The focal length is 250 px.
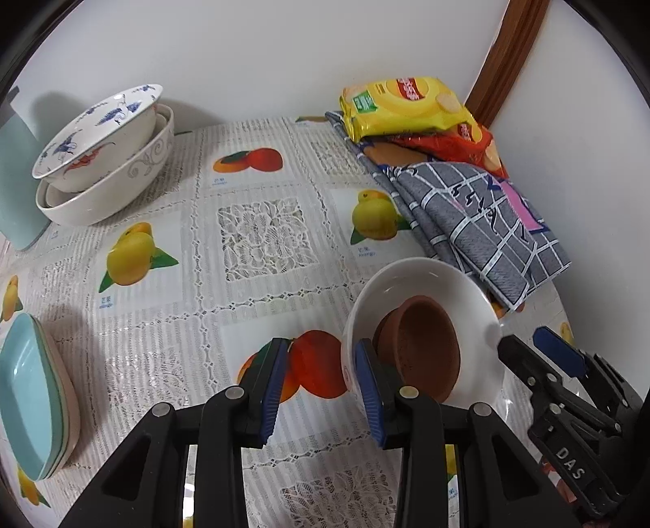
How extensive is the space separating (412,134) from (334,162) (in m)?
0.131

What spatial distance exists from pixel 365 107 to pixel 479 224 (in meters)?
0.201

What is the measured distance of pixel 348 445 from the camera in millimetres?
152

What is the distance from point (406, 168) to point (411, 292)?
0.493 ft

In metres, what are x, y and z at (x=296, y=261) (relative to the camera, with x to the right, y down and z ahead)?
(-0.021, -0.018, 0.212)

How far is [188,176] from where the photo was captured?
0.240 metres

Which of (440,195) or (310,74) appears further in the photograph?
(310,74)

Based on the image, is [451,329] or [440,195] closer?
[451,329]

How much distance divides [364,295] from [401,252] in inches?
4.61

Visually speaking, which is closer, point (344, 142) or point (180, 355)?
point (180, 355)

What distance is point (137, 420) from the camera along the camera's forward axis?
12.9 cm

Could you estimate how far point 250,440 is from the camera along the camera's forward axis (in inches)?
2.60

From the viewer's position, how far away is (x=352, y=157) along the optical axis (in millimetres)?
298

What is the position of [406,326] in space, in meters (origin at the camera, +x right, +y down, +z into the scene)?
(0.058, 0.030, 0.163)

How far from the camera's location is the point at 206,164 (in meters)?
0.253

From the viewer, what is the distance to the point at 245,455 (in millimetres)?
137

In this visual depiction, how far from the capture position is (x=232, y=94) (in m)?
0.276
